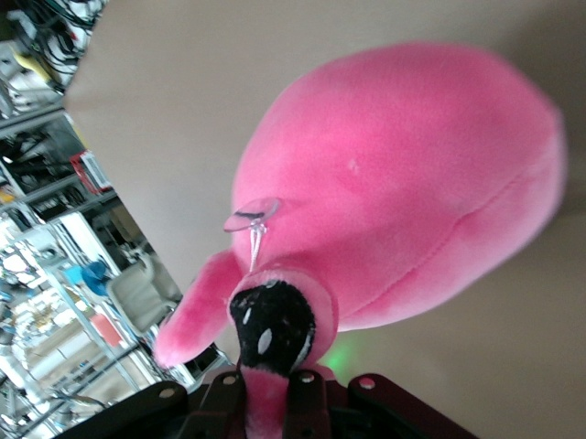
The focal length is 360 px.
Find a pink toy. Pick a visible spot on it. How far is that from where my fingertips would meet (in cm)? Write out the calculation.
Where the fingertips would meet: pixel (271, 349), depth ≈ 16.4 cm
Pink toy: pixel (406, 162), depth ≈ 14.6 cm
Forward = object depth − fingertip depth = 14.6 − 16.4 = -1.8 cm
Right of the fingertips ≈ 5.7 cm
Down from the fingertips ≈ -8.4 cm
Straight-line distance = √(forward² + right² + down²) = √((-1.8)² + 5.7² + (-8.4)²) = 10.3 cm
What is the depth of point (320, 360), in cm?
93.3
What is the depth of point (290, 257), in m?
0.142
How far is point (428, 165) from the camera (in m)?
0.147
